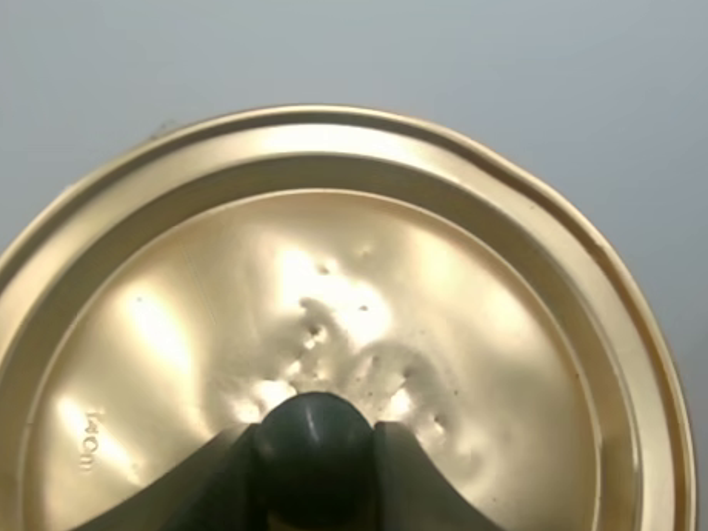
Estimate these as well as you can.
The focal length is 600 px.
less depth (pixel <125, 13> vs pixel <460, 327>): pixel <460, 327>
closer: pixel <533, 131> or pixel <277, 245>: pixel <277, 245>
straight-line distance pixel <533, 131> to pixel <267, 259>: 0.253 m
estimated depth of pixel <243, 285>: 0.163 m
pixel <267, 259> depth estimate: 0.165 m
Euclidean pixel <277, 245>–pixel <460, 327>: 0.055 m
